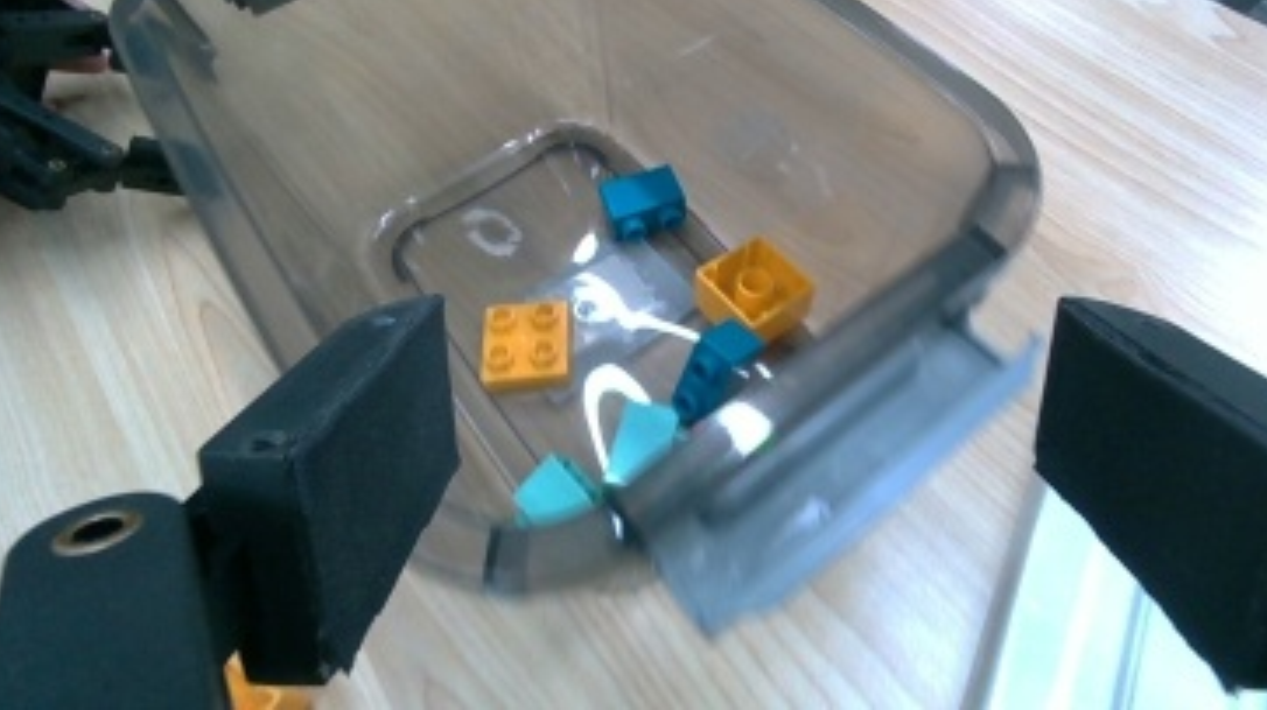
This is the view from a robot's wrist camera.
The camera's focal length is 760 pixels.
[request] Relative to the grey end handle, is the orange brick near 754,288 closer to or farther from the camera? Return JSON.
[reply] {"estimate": "farther"}
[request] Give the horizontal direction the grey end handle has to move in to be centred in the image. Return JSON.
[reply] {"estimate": "left"}
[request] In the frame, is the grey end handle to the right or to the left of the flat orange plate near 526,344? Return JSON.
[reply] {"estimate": "right"}
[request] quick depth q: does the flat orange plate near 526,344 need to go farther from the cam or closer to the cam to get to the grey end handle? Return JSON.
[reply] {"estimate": "closer"}
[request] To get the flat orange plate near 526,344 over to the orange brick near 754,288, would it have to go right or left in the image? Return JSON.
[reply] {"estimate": "right"}
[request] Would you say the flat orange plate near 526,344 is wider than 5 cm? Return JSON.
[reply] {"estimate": false}
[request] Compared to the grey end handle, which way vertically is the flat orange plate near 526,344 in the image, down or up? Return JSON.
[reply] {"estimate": "up"}
